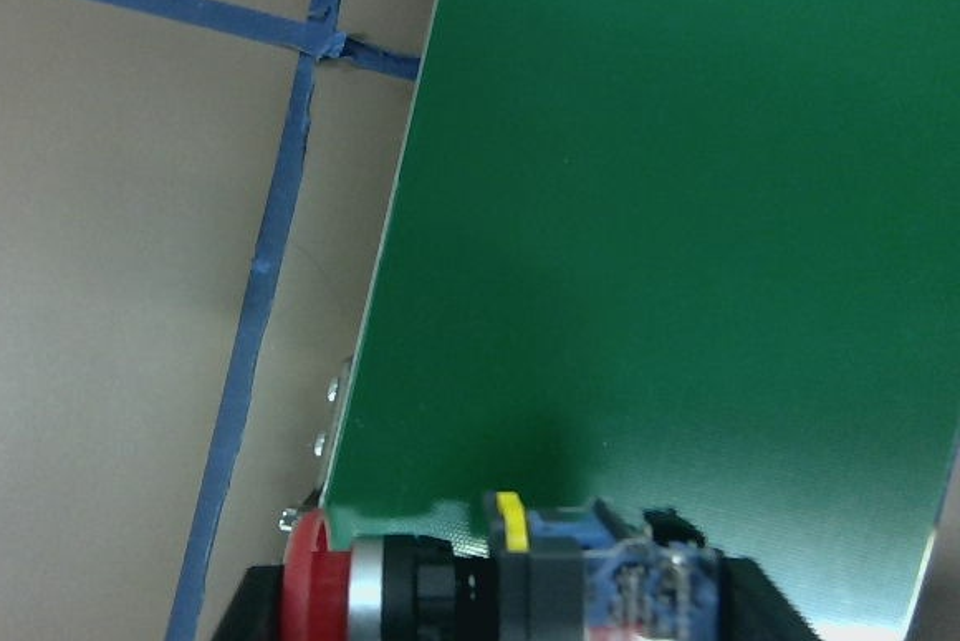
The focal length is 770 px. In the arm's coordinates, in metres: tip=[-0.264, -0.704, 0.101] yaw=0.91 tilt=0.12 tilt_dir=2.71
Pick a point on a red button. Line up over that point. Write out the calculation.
Red button: at (447, 598)
Spot straight below the gripper: (494, 588)
Gap right in the picture ≈ -0.009 m
Gap up in the picture ≈ 0.007 m
Picture right, in the arm's axes = (cos(yaw), sin(yaw)) = (cos(0.91), sin(0.91)) = (0.614, 0.790)
Picture up, in the arm's axes = (-sin(yaw), cos(yaw)) = (-0.790, 0.614)
Move = gap right × picture right + gap up × picture up = -0.009 × (0.614, 0.790) + 0.007 × (-0.790, 0.614) = (-0.011, -0.003) m
Target = tip + move = (-0.264, -0.704) + (-0.011, -0.003) = (-0.275, -0.707) m
Length of the move = √((-0.011)² + (-0.003)²) = 0.011 m
Lined up to begin with (within 0.02 m)? 0.011 < 0.02, so yes
